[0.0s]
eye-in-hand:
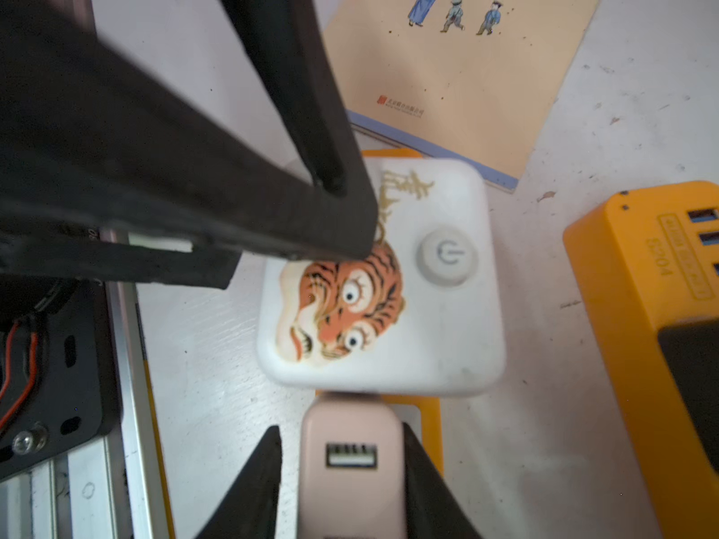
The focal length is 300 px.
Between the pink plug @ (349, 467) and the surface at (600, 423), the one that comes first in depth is the pink plug @ (349, 467).
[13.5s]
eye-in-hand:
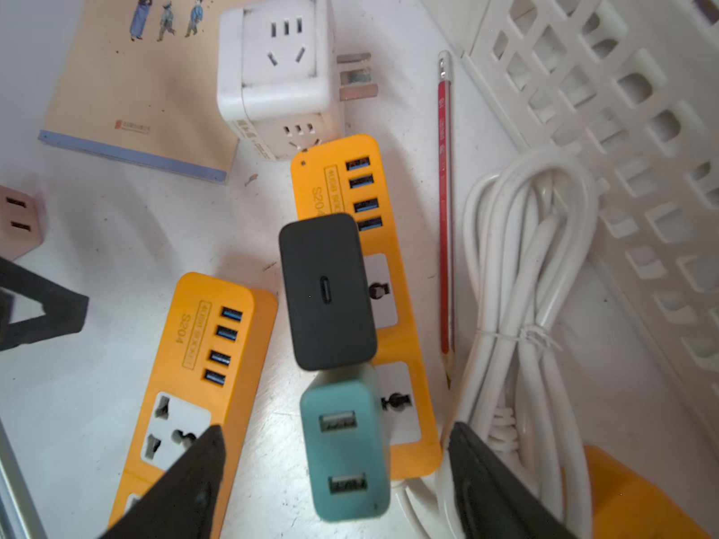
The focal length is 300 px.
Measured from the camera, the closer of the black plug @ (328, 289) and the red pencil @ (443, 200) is the black plug.
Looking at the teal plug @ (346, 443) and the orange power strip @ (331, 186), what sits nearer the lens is the teal plug.
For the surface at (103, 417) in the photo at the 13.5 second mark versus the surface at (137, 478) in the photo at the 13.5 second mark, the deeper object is the surface at (103, 417) in the photo at the 13.5 second mark.
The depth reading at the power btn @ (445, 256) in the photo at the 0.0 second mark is 72 mm.
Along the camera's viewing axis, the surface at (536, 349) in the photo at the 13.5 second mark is 140 mm out.
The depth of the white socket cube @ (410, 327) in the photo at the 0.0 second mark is 68 mm.
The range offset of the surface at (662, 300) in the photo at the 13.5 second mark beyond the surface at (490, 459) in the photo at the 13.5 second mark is 66 mm.
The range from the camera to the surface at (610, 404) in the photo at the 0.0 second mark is 142 mm.
